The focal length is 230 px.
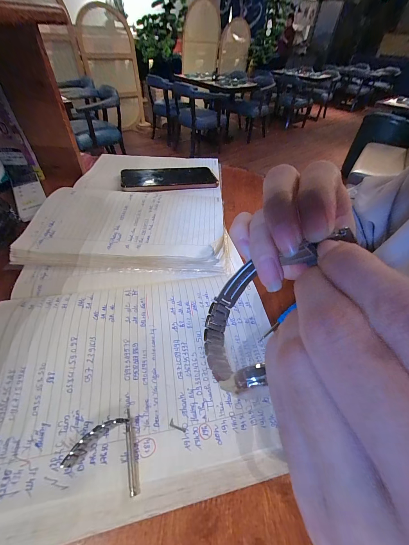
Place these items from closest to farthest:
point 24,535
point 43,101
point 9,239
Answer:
point 24,535 < point 9,239 < point 43,101

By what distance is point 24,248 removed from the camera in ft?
0.877

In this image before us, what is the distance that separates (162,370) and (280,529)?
0.396 ft

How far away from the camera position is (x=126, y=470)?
0.150m

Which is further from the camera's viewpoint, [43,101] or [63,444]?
[43,101]

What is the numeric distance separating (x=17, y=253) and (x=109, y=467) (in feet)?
0.799

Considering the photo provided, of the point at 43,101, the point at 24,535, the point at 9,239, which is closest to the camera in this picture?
the point at 24,535

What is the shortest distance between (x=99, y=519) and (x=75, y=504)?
17 millimetres

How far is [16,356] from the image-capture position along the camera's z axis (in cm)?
18.0

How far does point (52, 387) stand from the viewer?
17.3 centimetres

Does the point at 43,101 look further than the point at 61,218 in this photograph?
Yes

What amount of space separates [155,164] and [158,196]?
0.668ft

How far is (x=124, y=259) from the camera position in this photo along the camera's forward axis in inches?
10.51

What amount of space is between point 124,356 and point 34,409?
0.068 metres

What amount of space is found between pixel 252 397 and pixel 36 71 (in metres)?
0.472

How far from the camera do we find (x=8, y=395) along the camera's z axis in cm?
16.7

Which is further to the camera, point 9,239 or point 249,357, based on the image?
point 9,239

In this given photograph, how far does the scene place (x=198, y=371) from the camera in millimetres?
192

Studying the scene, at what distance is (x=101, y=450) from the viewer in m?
0.156

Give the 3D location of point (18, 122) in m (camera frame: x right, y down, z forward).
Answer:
(-0.289, -0.234, 0.357)

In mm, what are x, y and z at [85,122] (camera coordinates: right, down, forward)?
(-1193, -1499, 2297)

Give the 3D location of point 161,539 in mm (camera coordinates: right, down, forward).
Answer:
(-25, 156, 134)

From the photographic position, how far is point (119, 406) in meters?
0.172
